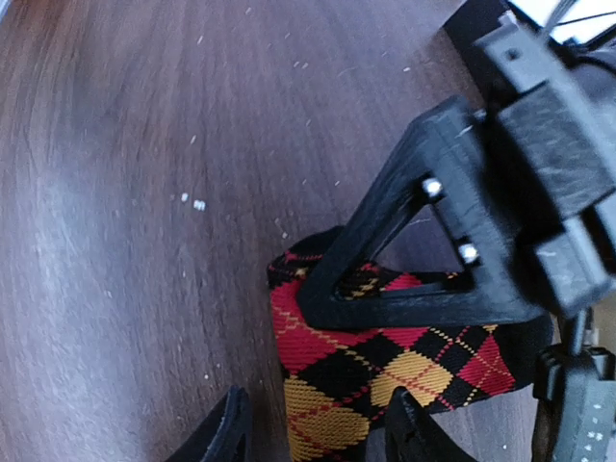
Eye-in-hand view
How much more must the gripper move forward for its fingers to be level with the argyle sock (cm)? 1.3
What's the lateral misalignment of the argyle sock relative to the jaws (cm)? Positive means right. 0.9
